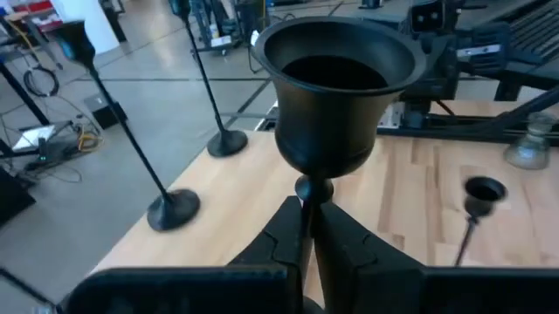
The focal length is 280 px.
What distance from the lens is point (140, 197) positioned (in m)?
1.987

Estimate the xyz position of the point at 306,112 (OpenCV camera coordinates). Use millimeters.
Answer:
(6, -12, 73)

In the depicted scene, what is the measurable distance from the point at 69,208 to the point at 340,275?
2.507 m

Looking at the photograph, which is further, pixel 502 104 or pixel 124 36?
pixel 124 36

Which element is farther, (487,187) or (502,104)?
(502,104)

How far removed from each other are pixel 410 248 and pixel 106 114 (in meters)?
3.210

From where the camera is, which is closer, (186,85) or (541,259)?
(541,259)

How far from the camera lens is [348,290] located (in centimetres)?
6.3

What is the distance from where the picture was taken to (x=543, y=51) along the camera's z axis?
0.682 metres

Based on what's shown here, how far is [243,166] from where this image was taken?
1.402 ft

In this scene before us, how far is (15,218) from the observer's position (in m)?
2.020

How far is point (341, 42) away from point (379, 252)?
66mm

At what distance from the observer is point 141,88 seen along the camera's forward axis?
11.838 feet

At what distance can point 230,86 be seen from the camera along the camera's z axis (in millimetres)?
3201

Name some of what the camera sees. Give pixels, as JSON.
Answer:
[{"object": "black candle stick holder", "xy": [336, 87]}]

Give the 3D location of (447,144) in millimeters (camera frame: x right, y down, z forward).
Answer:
(357, -33, 606)

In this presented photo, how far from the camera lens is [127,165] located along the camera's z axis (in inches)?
91.71

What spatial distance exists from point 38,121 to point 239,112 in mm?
2194
